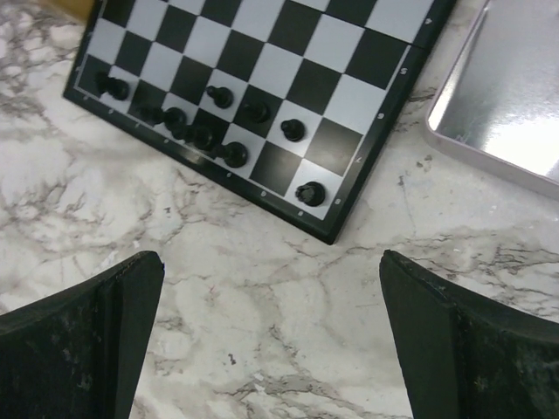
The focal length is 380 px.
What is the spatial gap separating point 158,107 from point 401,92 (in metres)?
0.180

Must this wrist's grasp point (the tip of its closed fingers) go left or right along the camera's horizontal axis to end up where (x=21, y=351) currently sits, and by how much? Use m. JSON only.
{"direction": "left", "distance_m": 0.044}

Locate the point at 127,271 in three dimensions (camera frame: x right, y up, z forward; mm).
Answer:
(-48, -20, 120)

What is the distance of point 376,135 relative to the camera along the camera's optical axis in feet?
0.826

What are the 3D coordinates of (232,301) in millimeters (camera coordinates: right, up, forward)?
(-38, -75, 310)

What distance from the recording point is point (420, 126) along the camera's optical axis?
0.846ft

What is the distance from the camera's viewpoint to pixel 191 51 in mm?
297

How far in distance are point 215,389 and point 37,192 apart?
0.861 ft

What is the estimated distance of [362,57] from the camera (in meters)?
0.253

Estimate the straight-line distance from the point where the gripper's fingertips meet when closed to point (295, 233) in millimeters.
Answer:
142

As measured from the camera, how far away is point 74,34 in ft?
1.177

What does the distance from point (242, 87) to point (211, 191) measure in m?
0.087

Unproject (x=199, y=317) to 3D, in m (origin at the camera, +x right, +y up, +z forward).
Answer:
(-0.068, -0.092, 0.322)

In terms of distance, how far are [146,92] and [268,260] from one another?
6.72 inches

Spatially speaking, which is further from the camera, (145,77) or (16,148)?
(16,148)

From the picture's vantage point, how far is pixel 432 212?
25.7 cm

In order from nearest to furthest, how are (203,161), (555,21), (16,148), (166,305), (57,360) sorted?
1. (57,360)
2. (555,21)
3. (203,161)
4. (166,305)
5. (16,148)

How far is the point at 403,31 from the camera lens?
0.244 m

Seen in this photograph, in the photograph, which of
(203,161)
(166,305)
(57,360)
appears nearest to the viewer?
(57,360)

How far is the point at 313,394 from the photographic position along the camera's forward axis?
0.290 m

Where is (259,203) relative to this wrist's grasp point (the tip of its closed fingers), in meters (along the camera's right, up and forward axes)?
(-0.010, 0.024, 0.133)

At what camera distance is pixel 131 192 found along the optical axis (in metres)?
0.342

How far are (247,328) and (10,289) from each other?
0.278 metres

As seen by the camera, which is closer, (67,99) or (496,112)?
(496,112)

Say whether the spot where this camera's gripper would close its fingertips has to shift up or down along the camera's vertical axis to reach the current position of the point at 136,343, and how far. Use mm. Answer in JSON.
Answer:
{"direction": "down", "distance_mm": 24}

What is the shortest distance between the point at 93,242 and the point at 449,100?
326mm
